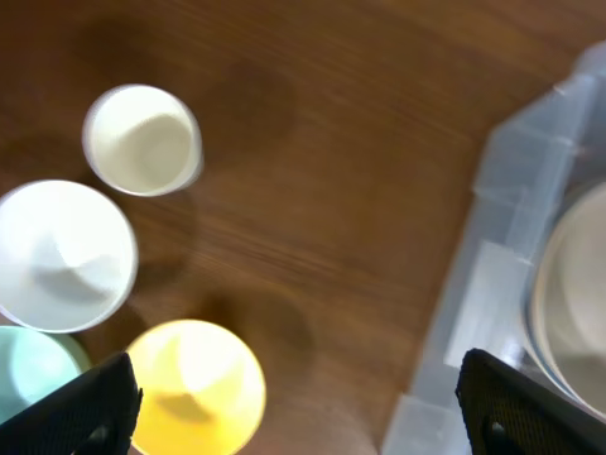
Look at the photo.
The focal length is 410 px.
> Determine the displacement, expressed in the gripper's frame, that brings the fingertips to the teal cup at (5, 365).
Left by 0.26 m; down by 0.20 m; forward by 0.20 m
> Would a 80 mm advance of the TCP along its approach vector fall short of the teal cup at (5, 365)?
Yes
